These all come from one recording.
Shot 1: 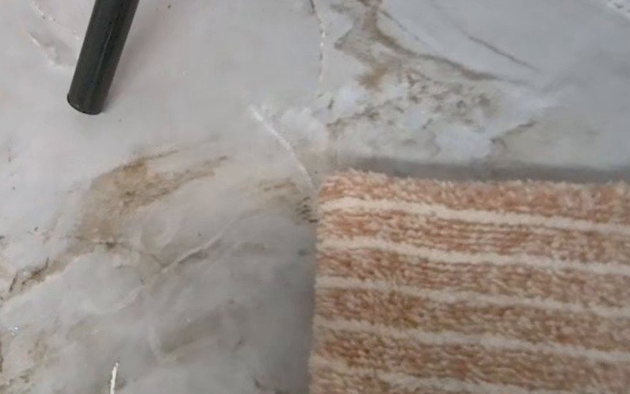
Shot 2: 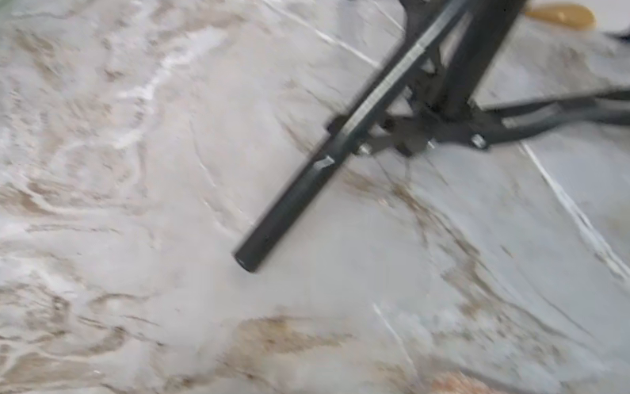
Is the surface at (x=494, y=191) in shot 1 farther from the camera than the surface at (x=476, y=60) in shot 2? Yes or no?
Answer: no
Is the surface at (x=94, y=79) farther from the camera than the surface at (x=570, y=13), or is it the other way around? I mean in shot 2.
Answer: surface at (x=570, y=13)
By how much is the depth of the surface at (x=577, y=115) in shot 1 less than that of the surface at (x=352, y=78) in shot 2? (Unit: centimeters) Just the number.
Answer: 17.3
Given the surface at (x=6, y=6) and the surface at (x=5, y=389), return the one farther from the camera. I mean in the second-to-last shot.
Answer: surface at (x=6, y=6)
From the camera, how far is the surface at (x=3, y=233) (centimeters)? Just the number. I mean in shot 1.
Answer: 18.8
